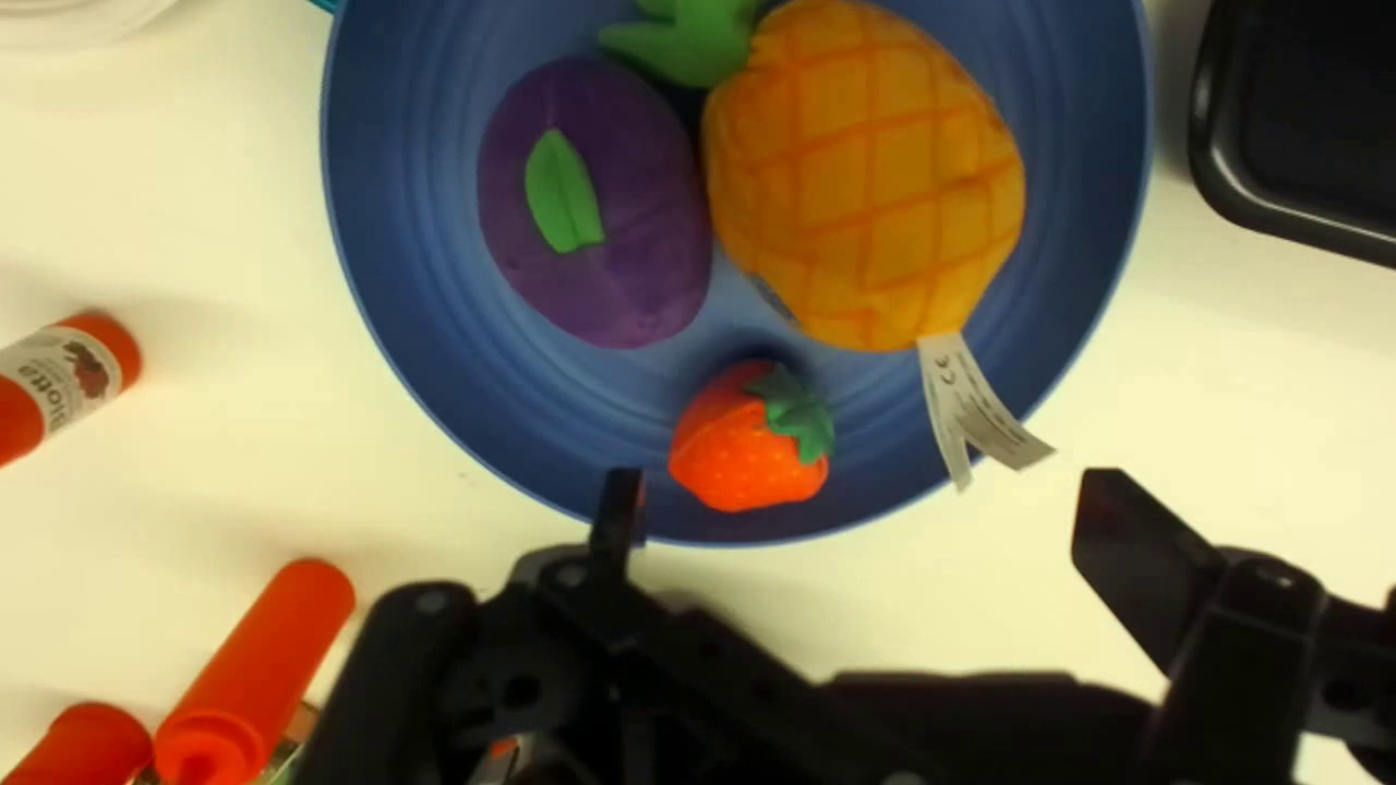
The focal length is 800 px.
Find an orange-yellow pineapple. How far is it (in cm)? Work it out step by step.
Pixel: (873, 196)
Edge pixels: (713, 216), (962, 68)
Size in pixels = √((962 − 713)² + (216 − 68)²) = 290 px
Real size ≈ 7.5 cm
Depth = focal length × real size / size in pixels = 800 × 7.5 / 290 = 20.7 cm
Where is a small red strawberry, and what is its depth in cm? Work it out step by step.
Pixel: (742, 457)
Edge pixels: (705, 505), (805, 386)
Size in pixels = √((805 − 705)² + (505 − 386)²) = 155 px
Real size ≈ 5.3 cm
Depth = focal length × real size / size in pixels = 800 × 5.3 / 155 = 27.4 cm
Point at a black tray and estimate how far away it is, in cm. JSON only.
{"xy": [1309, 119], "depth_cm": 24.2}
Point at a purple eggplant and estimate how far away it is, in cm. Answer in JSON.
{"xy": [644, 229], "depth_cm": 21.8}
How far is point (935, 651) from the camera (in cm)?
35.3
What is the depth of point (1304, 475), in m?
0.318
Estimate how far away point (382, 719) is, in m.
0.088
